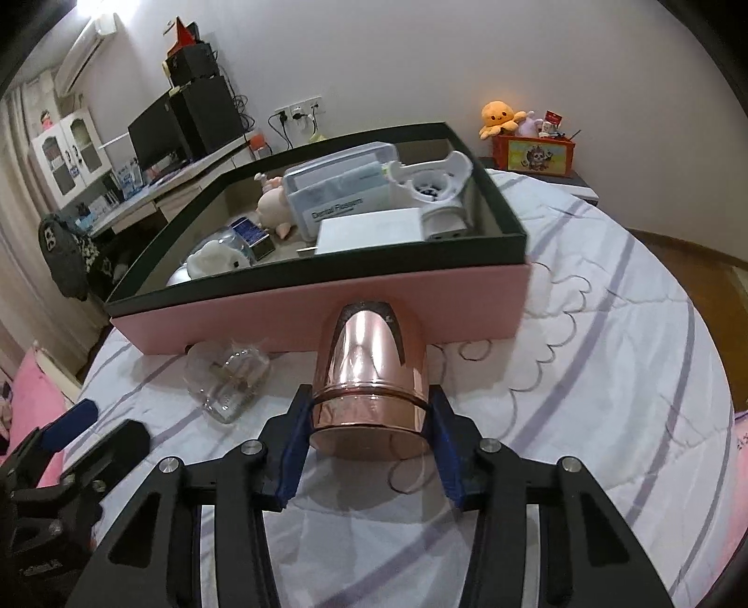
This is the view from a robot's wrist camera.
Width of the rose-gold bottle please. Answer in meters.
around 0.041 m
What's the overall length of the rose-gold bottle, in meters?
around 0.064 m
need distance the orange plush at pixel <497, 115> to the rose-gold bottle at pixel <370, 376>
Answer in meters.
around 1.166 m
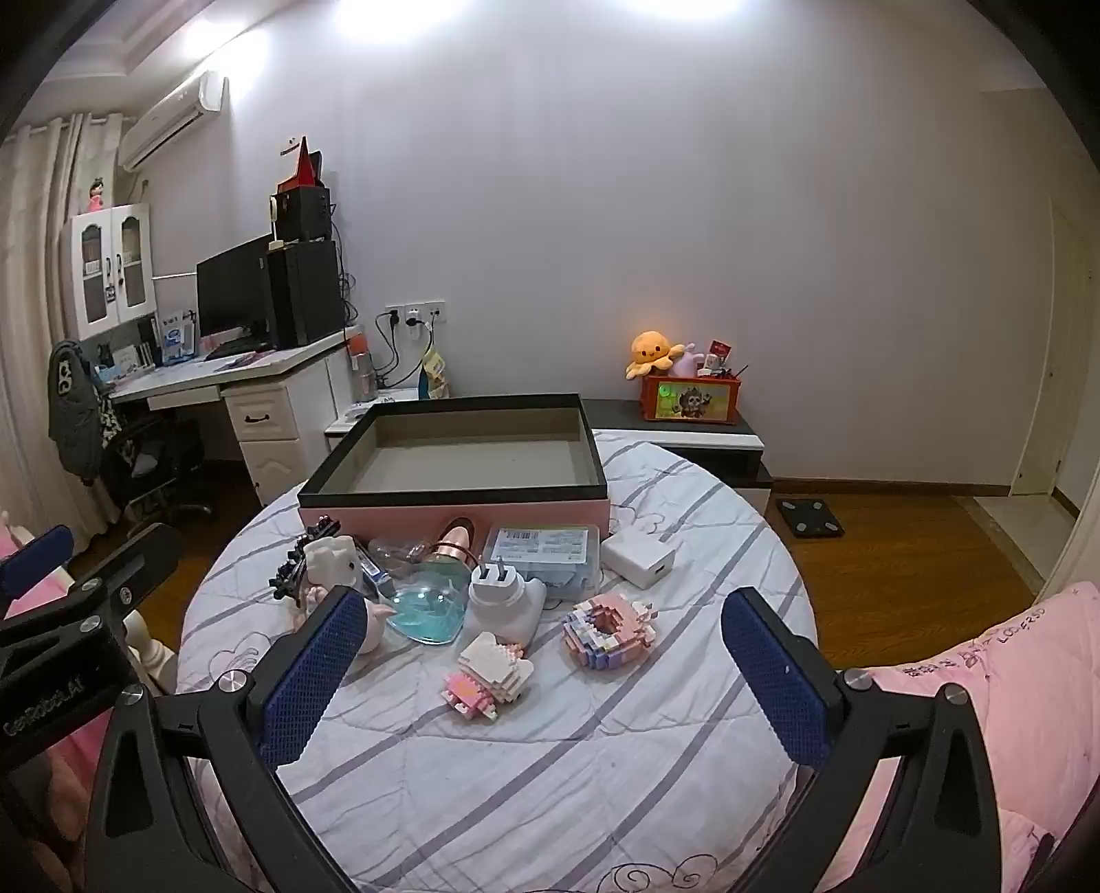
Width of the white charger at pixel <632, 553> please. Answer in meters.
around 0.056 m
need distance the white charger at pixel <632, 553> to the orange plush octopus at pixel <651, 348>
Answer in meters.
around 1.141 m
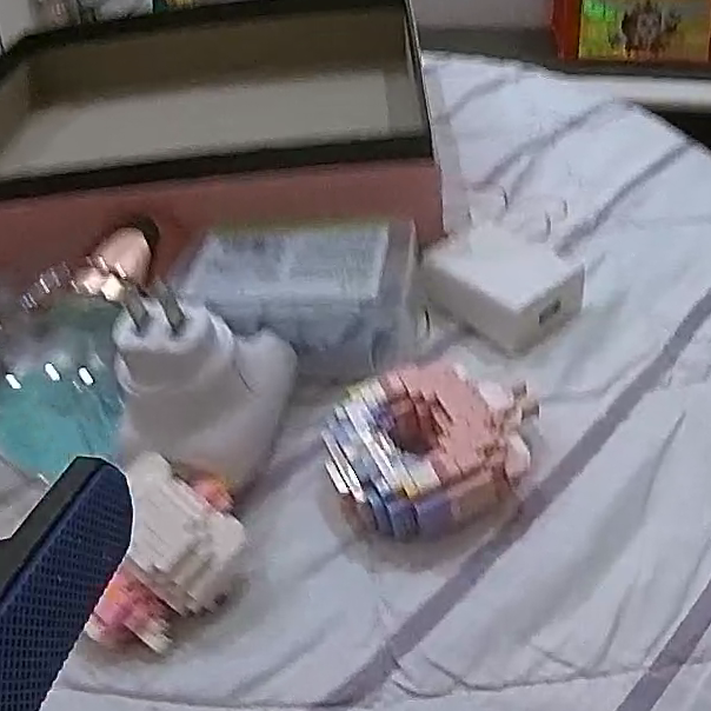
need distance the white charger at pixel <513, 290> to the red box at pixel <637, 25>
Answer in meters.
around 1.151 m
